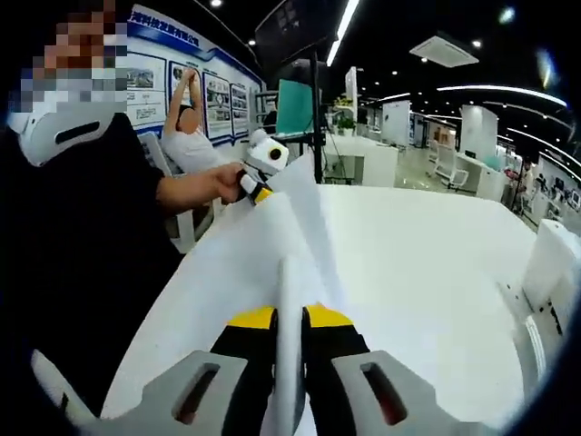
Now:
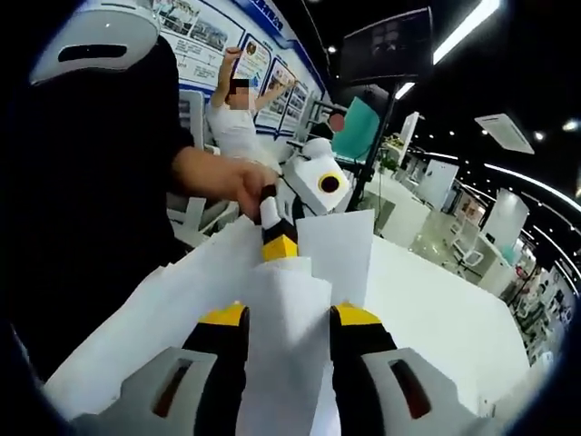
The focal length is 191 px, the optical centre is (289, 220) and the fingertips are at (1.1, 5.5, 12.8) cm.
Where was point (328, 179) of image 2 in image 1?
[272, 151]
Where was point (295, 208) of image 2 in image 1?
[261, 176]
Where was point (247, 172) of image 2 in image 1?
[219, 172]
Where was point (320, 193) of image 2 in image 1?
[272, 162]
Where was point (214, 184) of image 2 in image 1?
[195, 195]
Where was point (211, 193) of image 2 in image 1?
[194, 202]
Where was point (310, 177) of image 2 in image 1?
[262, 155]
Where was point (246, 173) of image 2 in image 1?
[218, 173]
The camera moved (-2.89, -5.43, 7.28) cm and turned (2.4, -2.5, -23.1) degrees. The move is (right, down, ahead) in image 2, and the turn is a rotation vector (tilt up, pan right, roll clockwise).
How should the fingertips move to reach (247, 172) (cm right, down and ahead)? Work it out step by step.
Match in image 1: (219, 172)
Lens distortion: too large to triangulate
Depth ≈ 27.7 cm
Right of the camera ≈ -6.4 cm
Down from the camera ≈ -7.4 cm
From the fingertips = (right, down, depth) - fingertips = (-6.4, -7.4, 27.7) - (1.1, 5.5, 12.8) = (-7.5, -12.9, 14.9) cm
Would the fingertips close on that exact spot? no
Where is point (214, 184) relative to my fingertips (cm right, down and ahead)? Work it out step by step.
Match in image 1: (195, 195)
Lens distortion: too large to triangulate
Depth ≈ 29.3 cm
Right of the camera ≈ -12.3 cm
Down from the camera ≈ -5.9 cm
From the fingertips = (right, down, depth) - fingertips = (-12.3, -5.9, 29.3) - (1.1, 5.5, 12.8) = (-13.4, -11.4, 16.5) cm
Would the fingertips close on that exact spot? no
